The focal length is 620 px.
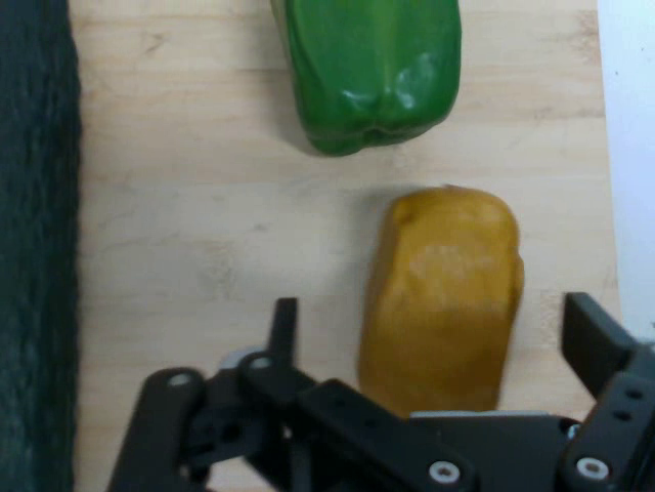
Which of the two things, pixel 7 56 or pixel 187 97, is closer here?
pixel 7 56

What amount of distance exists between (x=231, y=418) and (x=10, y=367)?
115mm

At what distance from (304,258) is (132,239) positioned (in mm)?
69

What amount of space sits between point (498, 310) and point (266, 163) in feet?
0.368

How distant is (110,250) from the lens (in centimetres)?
24.9

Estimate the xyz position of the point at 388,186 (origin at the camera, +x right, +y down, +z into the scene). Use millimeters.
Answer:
(25, -25, 257)

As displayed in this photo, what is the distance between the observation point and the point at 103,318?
245 millimetres

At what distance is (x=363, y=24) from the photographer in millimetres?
201

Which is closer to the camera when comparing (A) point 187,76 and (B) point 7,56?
(B) point 7,56

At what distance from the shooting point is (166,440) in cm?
11.0

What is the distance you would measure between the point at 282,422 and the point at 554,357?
159 mm

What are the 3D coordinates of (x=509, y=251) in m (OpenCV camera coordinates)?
(0.060, 0.002, 0.205)

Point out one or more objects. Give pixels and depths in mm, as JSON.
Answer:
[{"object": "green pepper", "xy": [370, 66], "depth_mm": 203}, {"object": "yellow-brown oblong potato", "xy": [441, 297], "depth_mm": 200}, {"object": "wooden cutting board", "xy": [173, 237], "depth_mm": 250}, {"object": "dark cucumber", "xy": [36, 247], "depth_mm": 220}]

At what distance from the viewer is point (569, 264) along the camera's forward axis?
0.256 m

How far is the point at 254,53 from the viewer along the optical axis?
10.34 inches

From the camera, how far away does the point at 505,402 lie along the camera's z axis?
0.812 feet

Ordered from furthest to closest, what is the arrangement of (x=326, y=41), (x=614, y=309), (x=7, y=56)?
(x=614, y=309), (x=7, y=56), (x=326, y=41)

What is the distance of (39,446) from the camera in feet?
0.700
